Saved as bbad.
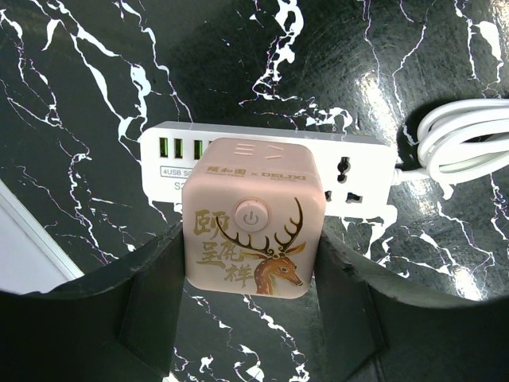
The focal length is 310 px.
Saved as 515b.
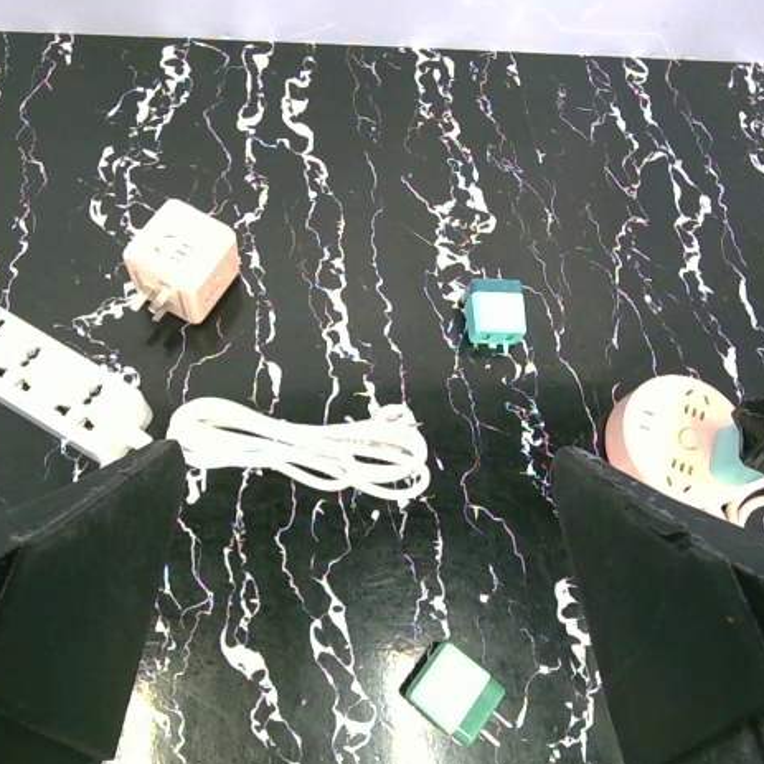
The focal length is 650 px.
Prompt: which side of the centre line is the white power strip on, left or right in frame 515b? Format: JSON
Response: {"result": "left"}

